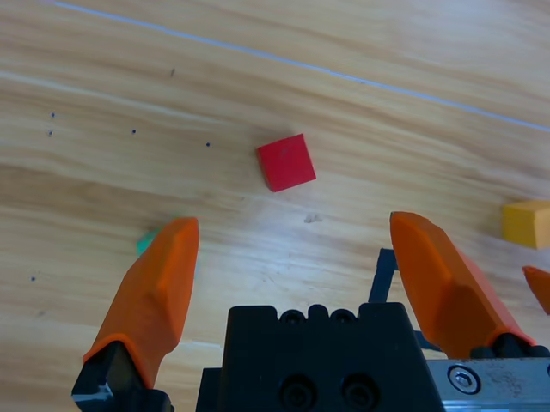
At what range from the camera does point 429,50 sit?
1.052 ft

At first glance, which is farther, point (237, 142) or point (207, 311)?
point (207, 311)

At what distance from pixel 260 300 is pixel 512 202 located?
0.930 ft

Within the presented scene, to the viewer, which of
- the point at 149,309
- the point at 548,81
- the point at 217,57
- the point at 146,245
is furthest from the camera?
the point at 548,81

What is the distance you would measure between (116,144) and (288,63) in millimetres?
173

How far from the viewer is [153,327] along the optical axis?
94 millimetres

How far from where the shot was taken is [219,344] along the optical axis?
344 millimetres

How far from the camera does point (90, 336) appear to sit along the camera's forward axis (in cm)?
32.9

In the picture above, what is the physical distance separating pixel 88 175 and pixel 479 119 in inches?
15.00

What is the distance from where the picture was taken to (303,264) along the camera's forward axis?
13.39 inches

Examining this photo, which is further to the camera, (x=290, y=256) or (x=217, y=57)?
(x=290, y=256)

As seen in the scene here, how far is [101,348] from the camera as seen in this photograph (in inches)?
3.06

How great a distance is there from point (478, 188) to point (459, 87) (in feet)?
0.342

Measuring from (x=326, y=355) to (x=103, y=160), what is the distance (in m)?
0.299

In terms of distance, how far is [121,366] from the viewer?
0.077m

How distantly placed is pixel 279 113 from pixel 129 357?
26.9 cm

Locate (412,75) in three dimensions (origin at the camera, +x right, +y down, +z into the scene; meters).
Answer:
(0.132, -0.129, 0.323)

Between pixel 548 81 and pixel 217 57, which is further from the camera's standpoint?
pixel 548 81

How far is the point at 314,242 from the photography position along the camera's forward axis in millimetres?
338

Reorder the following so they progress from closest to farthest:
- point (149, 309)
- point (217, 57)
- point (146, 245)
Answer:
point (149, 309) < point (146, 245) < point (217, 57)

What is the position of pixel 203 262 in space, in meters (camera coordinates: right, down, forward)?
(-0.069, 0.052, 0.329)

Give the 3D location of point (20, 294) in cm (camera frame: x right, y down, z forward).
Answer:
(-24.0, 8.2, 31.6)

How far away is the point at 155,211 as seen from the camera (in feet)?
1.041
